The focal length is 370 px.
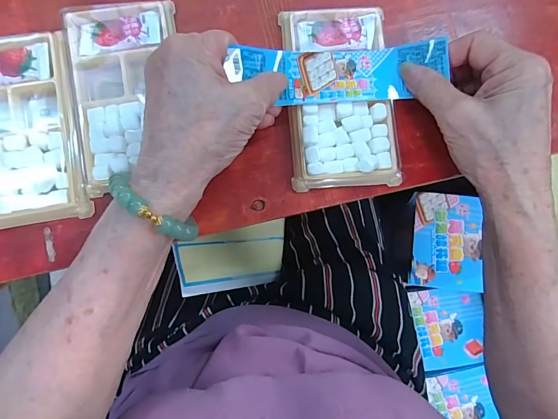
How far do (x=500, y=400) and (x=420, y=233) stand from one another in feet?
0.995

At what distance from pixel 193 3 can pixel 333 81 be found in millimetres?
125

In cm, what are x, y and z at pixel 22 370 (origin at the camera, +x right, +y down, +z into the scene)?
(-13.2, 8.3, 19.1)

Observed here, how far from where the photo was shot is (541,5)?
30.1 centimetres

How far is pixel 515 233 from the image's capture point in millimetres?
226

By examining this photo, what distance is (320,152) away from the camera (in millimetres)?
269

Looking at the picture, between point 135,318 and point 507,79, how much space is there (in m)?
0.262

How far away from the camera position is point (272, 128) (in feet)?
0.905

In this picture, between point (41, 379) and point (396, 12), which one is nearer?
point (41, 379)

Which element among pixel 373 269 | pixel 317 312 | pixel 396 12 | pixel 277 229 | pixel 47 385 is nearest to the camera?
pixel 47 385

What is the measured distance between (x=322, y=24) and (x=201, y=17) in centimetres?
9.3

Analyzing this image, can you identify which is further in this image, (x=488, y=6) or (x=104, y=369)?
(x=488, y=6)

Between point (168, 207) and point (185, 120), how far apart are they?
0.046 meters

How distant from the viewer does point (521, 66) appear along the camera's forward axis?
0.701 feet

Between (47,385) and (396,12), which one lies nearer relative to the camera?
(47,385)

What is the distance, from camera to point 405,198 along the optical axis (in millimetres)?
579

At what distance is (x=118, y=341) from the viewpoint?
0.694ft

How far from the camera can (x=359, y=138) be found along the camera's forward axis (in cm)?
27.3

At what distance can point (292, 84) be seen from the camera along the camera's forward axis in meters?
0.265

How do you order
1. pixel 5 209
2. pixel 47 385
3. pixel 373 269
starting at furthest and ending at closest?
pixel 373 269, pixel 5 209, pixel 47 385

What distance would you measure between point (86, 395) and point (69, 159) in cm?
15.3

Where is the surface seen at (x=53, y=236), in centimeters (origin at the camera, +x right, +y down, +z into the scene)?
(-16.0, 1.9, 26.3)

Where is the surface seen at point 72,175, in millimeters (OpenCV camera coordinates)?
(-143, -23, 257)
